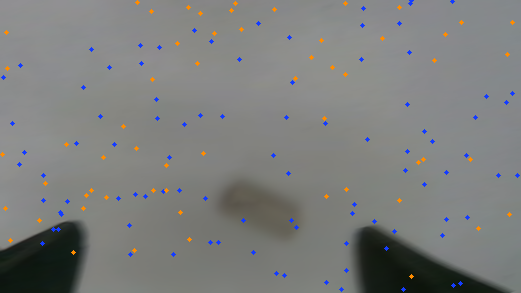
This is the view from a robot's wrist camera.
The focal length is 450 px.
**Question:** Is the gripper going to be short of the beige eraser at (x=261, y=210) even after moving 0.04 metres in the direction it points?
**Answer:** yes

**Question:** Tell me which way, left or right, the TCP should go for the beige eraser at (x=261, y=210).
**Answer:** right

